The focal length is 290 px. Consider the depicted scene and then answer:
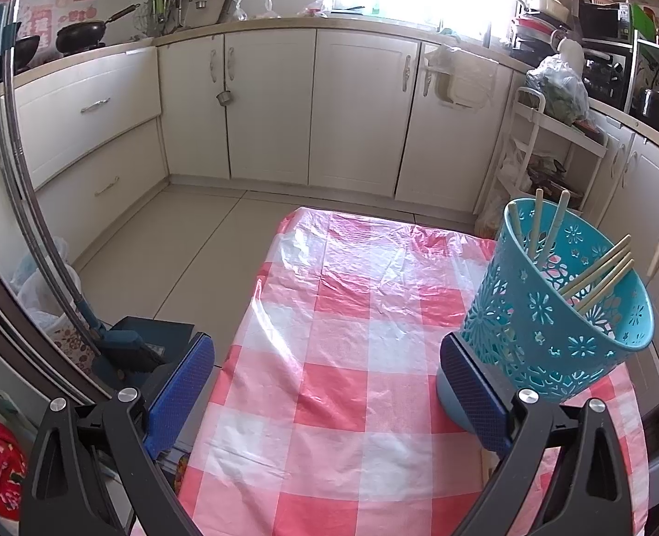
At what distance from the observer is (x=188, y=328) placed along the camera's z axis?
0.709 metres

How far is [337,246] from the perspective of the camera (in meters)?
0.344

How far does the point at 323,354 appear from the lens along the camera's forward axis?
239 millimetres

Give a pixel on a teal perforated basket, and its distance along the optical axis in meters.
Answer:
[559,311], 0.093 meters

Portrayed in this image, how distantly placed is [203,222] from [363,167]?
68.4 cm

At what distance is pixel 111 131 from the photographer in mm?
745

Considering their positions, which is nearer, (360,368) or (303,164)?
(360,368)

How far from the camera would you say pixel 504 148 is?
866mm

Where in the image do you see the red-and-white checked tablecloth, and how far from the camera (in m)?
[328,371], 0.228 m

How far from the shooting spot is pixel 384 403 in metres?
0.210

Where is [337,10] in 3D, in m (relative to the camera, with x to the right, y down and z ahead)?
(0.049, -1.331, 1.032)

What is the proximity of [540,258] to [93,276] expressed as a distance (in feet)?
3.977

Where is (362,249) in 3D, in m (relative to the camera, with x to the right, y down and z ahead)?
(0.040, -0.023, 0.346)

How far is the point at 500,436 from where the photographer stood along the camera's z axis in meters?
0.061

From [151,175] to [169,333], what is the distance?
33.24 inches

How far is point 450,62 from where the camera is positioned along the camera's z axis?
2.174 ft

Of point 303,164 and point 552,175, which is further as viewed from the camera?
point 303,164

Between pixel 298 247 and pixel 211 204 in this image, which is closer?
pixel 298 247

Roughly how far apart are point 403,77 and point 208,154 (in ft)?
2.915
